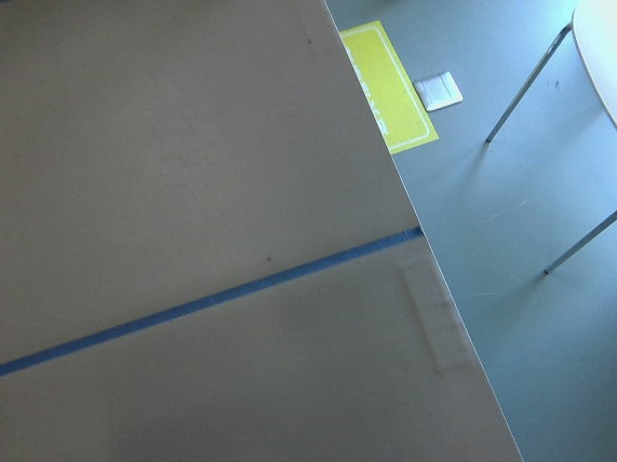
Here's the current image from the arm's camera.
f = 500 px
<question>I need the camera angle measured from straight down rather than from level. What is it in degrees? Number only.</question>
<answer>22</answer>
